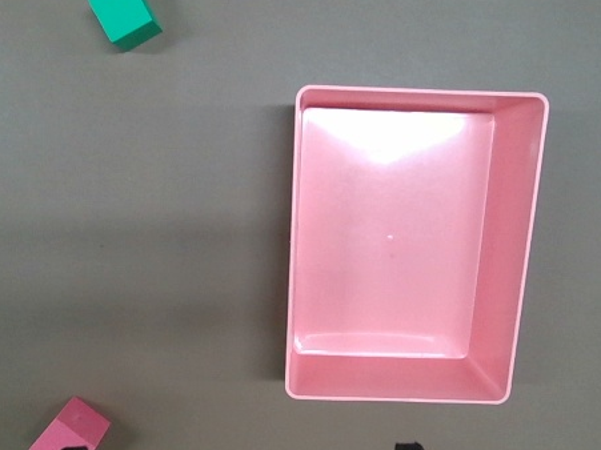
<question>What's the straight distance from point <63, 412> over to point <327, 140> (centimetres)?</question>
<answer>45.5</answer>
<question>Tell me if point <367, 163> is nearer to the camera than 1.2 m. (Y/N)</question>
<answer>Y</answer>
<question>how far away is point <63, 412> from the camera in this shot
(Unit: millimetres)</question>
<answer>599</answer>
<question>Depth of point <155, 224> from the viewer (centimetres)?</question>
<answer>60.9</answer>
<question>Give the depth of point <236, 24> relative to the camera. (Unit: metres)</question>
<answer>0.581</answer>
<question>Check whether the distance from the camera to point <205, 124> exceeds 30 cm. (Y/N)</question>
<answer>Y</answer>
